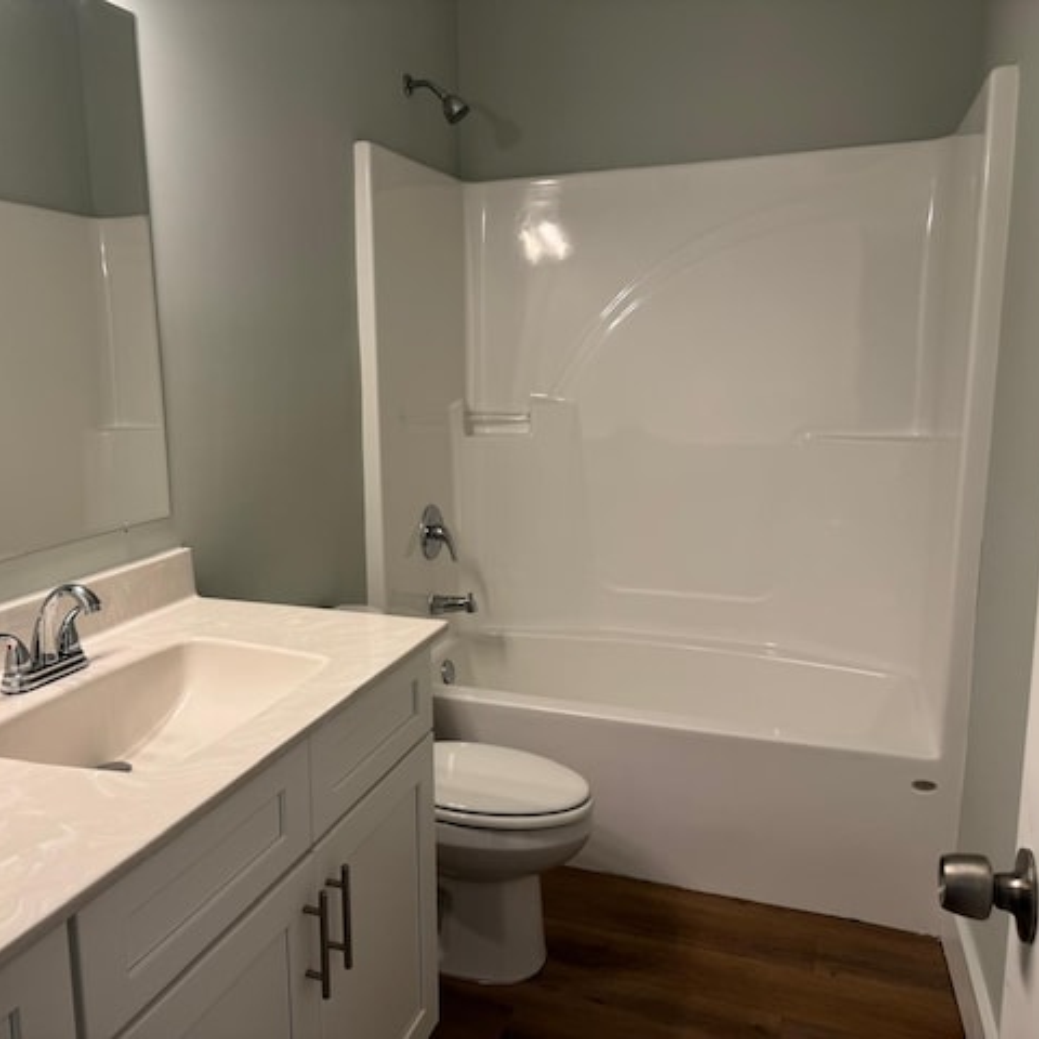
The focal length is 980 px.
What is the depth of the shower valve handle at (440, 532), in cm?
299.3
